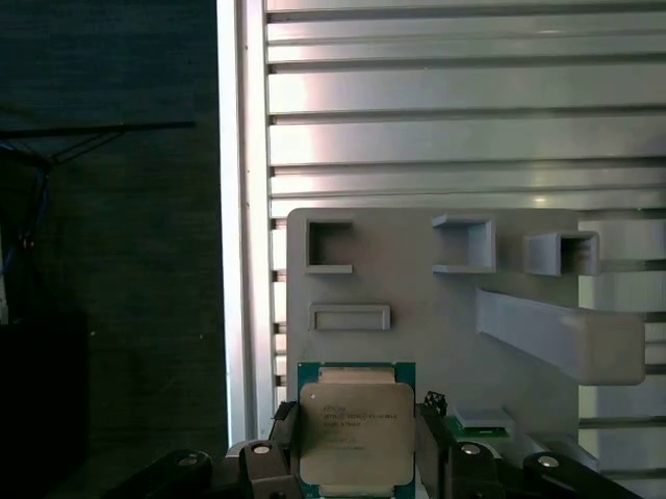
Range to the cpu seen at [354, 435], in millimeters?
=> approx. 151 mm
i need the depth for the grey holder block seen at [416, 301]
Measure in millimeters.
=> approx. 305 mm
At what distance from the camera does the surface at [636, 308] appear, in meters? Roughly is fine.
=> approx. 0.31 m
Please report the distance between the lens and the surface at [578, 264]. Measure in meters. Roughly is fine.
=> approx. 0.28 m
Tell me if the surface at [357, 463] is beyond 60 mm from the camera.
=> yes
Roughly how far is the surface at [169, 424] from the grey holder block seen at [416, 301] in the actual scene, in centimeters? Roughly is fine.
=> approx. 107 cm
